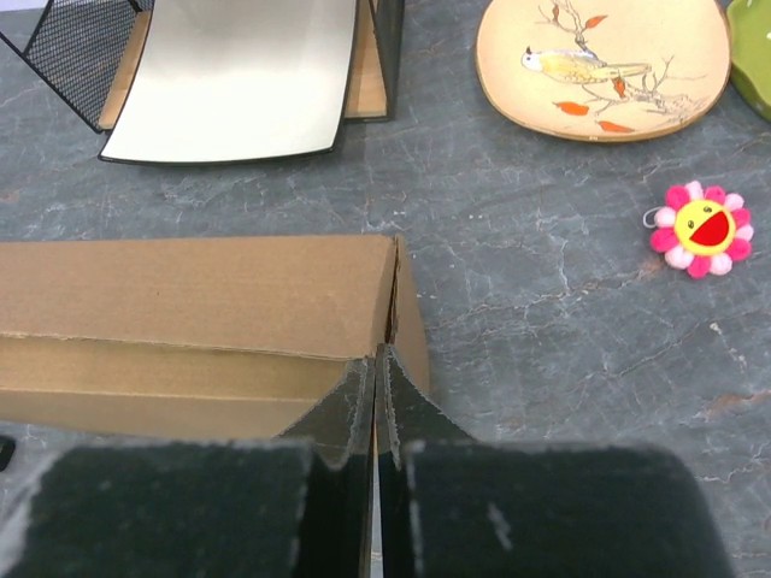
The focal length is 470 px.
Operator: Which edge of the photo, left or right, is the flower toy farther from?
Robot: Left
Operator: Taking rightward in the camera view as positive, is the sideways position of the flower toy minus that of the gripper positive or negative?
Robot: Positive
